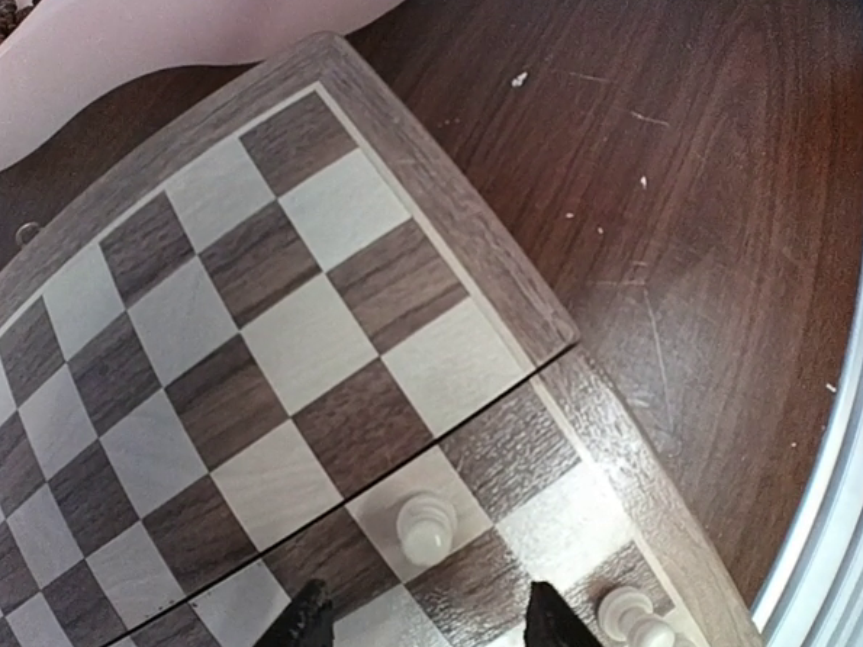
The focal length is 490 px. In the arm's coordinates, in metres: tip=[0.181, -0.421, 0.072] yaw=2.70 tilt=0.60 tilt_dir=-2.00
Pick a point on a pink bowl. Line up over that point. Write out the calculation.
Pink bowl: pixel (84, 41)
Going straight down, the gripper lands at: (431, 565)
Error right in the image ≈ -0.150 m
Error up in the image ≈ 0.193 m
Image right, in the arm's axes = (cos(yaw), sin(yaw)) = (cos(2.70), sin(2.70)) = (-0.904, 0.427)
Image up, in the arm's axes = (-sin(yaw), cos(yaw)) = (-0.427, -0.904)
Move = error right * image right + error up * image up = -0.150 * (-0.904, 0.427) + 0.193 * (-0.427, -0.904) = (0.053, -0.239) m
Target = tip + move = (0.181, -0.421) + (0.053, -0.239) = (0.234, -0.660) m
Distance to move = sqrt(0.053^2 + (-0.239)^2) = 0.245 m
Already lined up (within 0.02 m)? 0.245 >= 0.02, so no
